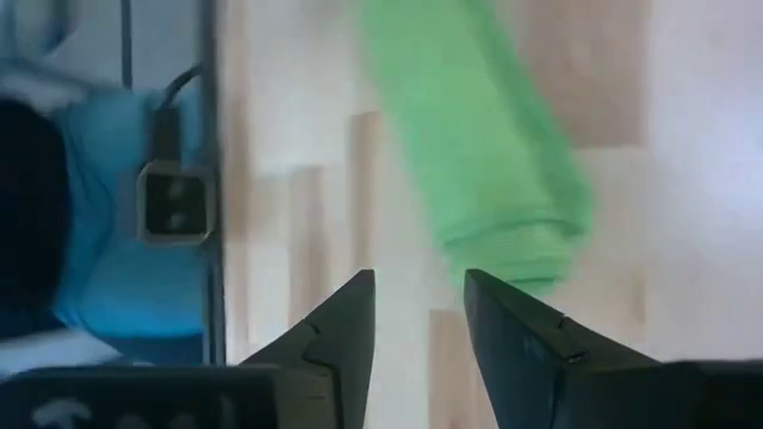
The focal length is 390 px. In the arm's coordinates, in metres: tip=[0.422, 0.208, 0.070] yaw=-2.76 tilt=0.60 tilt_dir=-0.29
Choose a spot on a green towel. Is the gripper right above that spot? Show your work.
Green towel: pixel (498, 180)
Where the gripper would land: (488, 255)
Offset right in the picture ≈ 0.004 m
Offset up in the picture ≈ 0.035 m
Picture right, in the arm's axes = (cos(yaw), sin(yaw)) = (cos(-2.76), sin(-2.76)) = (-0.928, -0.372)
Picture up, in the arm's axes = (-sin(yaw), cos(yaw)) = (0.372, -0.928)
Move = offset right × picture right + offset up × picture up = 0.004 × (-0.928, -0.372) + 0.035 × (0.372, -0.928) = (0.009, -0.034) m
Target = tip + move = (0.422, 0.208) + (0.009, -0.034) = (0.431, 0.174) m
Distance to move = √(0.009² + (-0.034)²) = 0.035 m
Lined up (within 0.02 m)? 0.035 ≥ 0.02, so no
